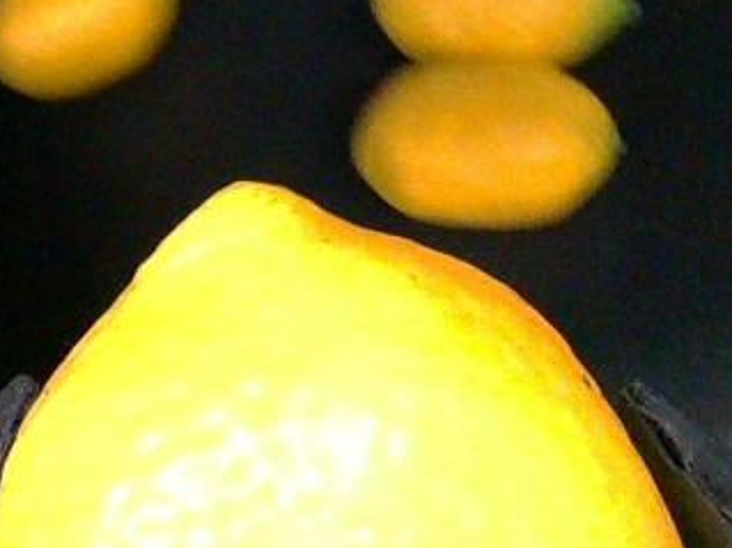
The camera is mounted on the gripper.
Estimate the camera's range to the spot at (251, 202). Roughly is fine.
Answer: 4 in
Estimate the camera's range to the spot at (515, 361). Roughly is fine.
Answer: 3 in
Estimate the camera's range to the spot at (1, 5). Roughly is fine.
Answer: 14 in
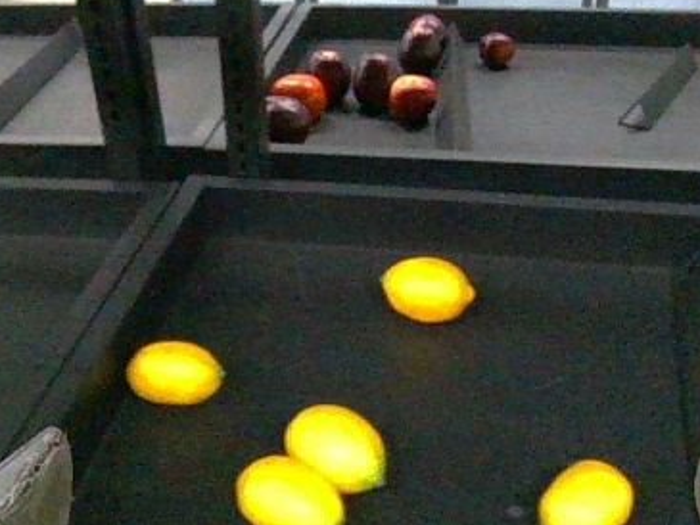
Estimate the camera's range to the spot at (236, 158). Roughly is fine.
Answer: 36 in
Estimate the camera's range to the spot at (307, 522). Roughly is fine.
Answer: 22 in
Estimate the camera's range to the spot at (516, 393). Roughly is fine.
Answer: 28 in
